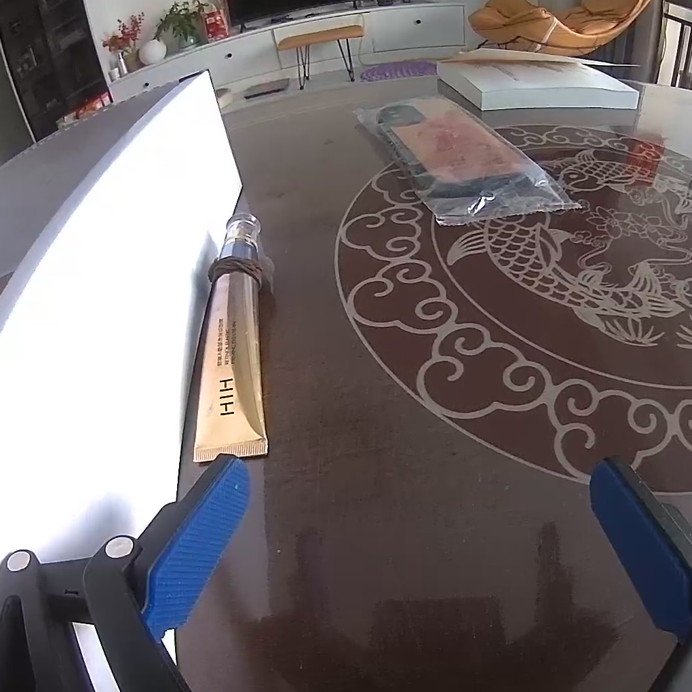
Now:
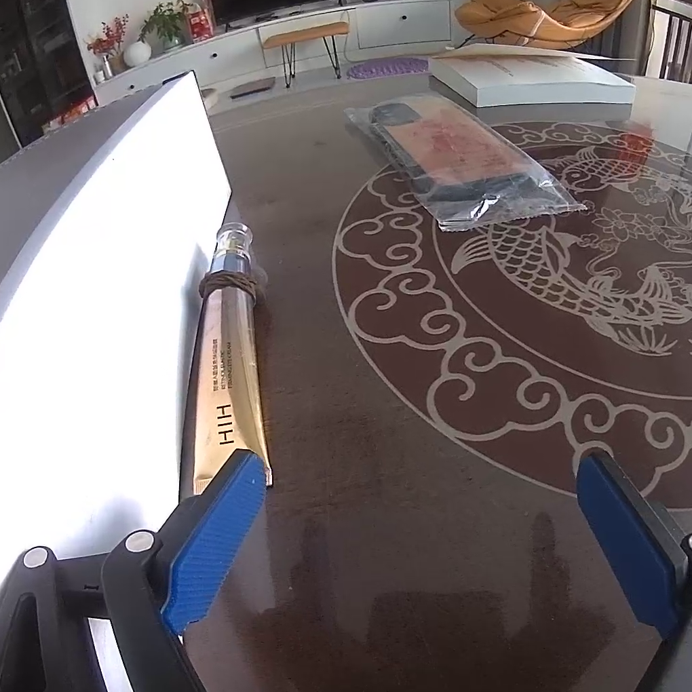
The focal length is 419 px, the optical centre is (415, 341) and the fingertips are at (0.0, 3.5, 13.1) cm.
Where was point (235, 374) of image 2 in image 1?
[239, 350]
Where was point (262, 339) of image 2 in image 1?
[266, 320]
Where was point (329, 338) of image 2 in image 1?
[328, 321]
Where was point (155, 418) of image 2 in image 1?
[161, 387]
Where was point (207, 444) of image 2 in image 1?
[209, 414]
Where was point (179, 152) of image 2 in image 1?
[191, 148]
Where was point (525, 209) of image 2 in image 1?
[521, 206]
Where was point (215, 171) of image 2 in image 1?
[227, 166]
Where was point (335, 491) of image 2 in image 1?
[326, 460]
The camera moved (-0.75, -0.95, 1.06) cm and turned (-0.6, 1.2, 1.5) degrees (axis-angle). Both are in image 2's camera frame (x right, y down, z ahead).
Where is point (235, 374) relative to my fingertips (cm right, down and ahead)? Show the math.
In image 1: (239, 350)
Lens distortion: small
With the camera's turn undone = (239, 350) rotated by (0.6, -1.2, -1.5) degrees = (229, 350)
Disparity in y = 350 - 374 = -24 px
Pixels from centre = 350 - 341 = 9 px
Depth = (focal length × move down - pixels from centre × move ahead) / disparity = (419 × (-0.95) - 9 × 1.06) / (-24) = (-398.05 - 9.54) / (-24) = -407.59 / (-24) = 17.0 cm
Right of the camera ≈ -7.8 cm
Down from the camera ≈ 1.4 cm
Offset = (right, down, depth) - fingertips = (-7.8, 1.4, 17.0) - (0.0, 3.5, 13.1) = (-7.8, -2.1, 3.9) cm
Between the fingers? no
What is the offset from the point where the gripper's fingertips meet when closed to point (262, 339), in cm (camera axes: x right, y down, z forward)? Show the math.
In image 1: (266, 320)
Lens distortion: small
With the camera's turn undone = (266, 320) rotated by (0.6, -1.2, -1.5) degrees = (255, 319)
Disparity in y = 319 - 339 = -20 px
Pixels from centre = 319 - 341 = -22 px
Depth = (focal length × move down - pixels from centre × move ahead) / disparity = (419 × (-0.95) - (-22) × 1.06) / (-20) = (-398.05 - (-23.32)) / (-20) = -374.73 / (-20) = 18.7 cm
Right of the camera ≈ -7.2 cm
Down from the camera ≈ -0.1 cm
Offset = (right, down, depth) - fingertips = (-7.2, -0.1, 18.7) - (0.0, 3.5, 13.1) = (-7.2, -3.6, 5.6) cm
Between the fingers? no
